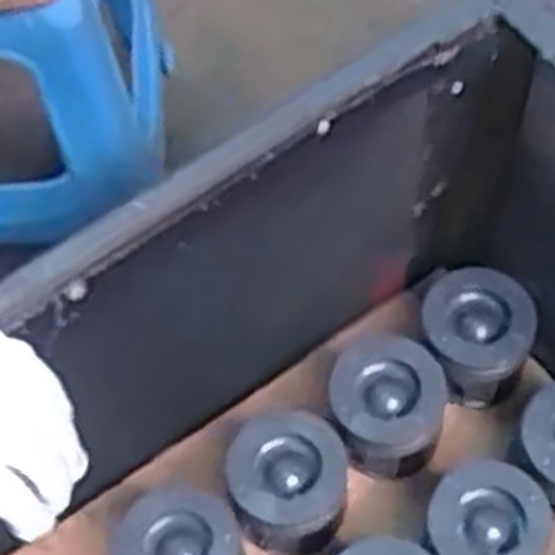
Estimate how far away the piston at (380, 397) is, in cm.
88.5
